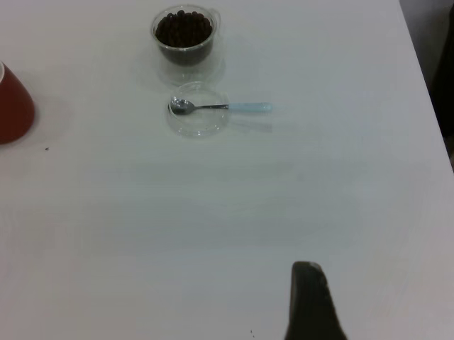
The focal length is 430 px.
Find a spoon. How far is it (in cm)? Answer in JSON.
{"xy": [181, 106], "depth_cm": 59.4}
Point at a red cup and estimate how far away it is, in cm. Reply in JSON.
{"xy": [16, 103], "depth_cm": 54.1}
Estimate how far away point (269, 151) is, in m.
0.55
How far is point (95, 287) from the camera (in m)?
0.47
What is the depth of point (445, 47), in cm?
86.0
